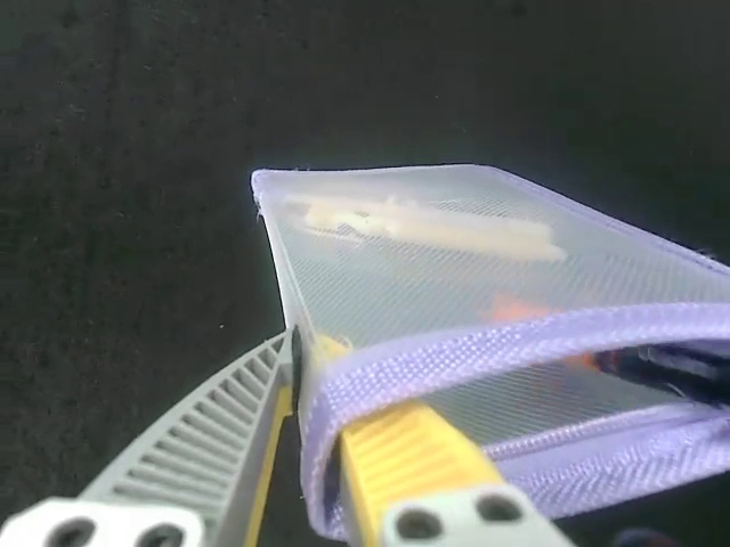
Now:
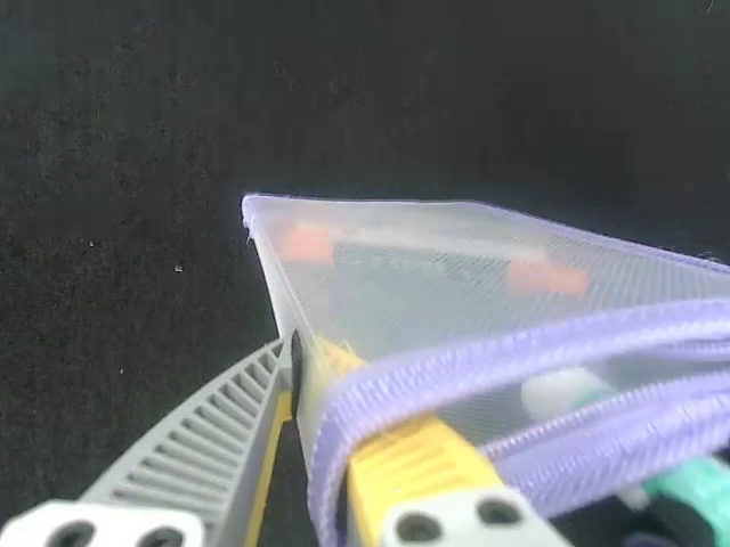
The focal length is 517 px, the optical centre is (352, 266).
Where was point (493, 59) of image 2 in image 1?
[635, 54]
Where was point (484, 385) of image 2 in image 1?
moved
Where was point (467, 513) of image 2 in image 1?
on the gripper
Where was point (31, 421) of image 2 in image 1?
[127, 350]
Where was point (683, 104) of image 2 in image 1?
out of view
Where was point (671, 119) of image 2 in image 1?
out of view
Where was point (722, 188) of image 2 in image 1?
out of view
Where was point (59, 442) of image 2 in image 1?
[152, 375]
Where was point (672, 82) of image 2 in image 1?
out of view
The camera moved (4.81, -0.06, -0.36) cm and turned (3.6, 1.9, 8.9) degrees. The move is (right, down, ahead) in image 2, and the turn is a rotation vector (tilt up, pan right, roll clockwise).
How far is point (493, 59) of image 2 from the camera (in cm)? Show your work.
Match in image 1: (635, 54)
Lens distortion: small
Corrected for the turn = (635, 54) rotated by (-3.6, -1.9, -8.9) degrees = (574, 56)
Disparity in x = 574 - 493 = 81 px
Pixels from centre = 574 - 352 = 222 px
Depth = (focal length × move right - pixels from centre × move ahead) / disparity = (517 × 4.81 - 222 × (-0.36)) / 81 = (2486.77 - (-79.92)) / 81 = 2566.69 / 81 = 31.7 cm
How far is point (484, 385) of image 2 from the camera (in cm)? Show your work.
Match in image 1: it moved, so can't triangulate
Depth by eye ≈ 10.5 cm
